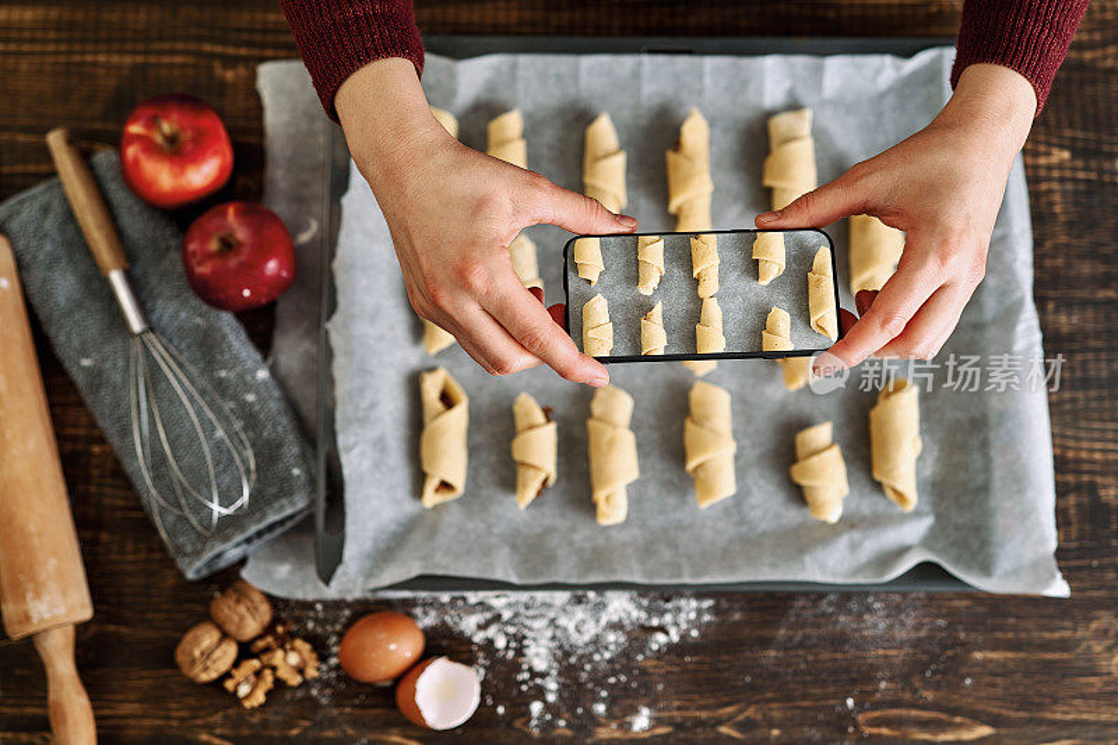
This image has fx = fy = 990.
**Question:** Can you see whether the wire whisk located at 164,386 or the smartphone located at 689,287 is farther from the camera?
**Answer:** The wire whisk

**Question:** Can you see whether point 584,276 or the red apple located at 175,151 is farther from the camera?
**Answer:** The red apple located at 175,151

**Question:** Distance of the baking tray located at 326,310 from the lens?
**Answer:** Approximately 65.6 cm

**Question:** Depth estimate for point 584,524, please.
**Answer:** Approximately 65.6 cm

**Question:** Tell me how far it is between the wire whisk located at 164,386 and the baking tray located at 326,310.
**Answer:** Approximately 12.1 cm

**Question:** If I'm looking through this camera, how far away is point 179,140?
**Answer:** Approximately 64.7 cm

